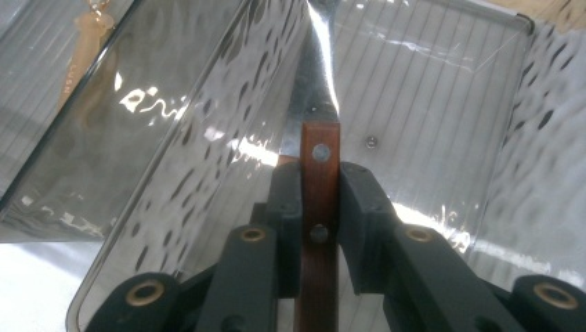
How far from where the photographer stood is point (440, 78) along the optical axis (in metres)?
0.196

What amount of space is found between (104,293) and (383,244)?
3.88 inches

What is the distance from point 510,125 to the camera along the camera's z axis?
183 millimetres

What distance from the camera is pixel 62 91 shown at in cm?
19.9

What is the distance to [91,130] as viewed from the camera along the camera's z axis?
130 mm

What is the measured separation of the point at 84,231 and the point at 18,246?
6.5cm

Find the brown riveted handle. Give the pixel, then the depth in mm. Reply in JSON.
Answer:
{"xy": [318, 187], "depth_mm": 85}

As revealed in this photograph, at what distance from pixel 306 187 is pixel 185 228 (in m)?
0.098

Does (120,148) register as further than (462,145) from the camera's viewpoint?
No

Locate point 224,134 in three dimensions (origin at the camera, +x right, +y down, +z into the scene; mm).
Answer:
(-35, -16, 156)

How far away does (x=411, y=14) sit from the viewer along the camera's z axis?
0.208 m

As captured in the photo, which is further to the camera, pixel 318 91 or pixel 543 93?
pixel 543 93

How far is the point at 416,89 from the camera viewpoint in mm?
195

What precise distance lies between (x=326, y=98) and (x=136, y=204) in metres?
0.076

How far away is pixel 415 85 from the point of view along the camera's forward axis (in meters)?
0.196

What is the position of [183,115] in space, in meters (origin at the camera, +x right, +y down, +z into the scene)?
(-0.041, -0.019, 0.113)

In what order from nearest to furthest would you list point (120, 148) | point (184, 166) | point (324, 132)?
point (324, 132) < point (184, 166) < point (120, 148)

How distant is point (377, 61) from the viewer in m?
0.200
